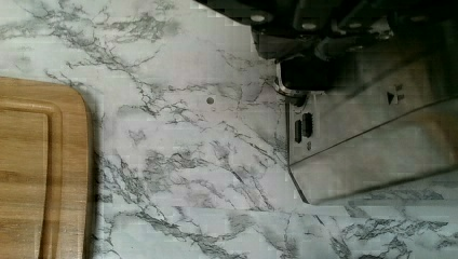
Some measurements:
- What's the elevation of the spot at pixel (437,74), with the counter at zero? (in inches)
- 6.4 inches
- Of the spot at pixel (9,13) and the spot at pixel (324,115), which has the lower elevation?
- The spot at pixel (9,13)
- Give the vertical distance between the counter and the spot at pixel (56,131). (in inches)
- 0.7 inches
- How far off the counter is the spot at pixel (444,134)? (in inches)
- 6.1 inches
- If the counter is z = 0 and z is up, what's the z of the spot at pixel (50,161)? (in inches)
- 0.7 inches
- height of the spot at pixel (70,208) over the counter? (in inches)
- 0.7 inches
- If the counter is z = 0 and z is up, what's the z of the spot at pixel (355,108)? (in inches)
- 4.6 inches
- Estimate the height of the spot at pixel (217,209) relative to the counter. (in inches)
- 0.0 inches
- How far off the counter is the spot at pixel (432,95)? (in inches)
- 6.2 inches
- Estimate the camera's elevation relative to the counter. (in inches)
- 10.1 inches
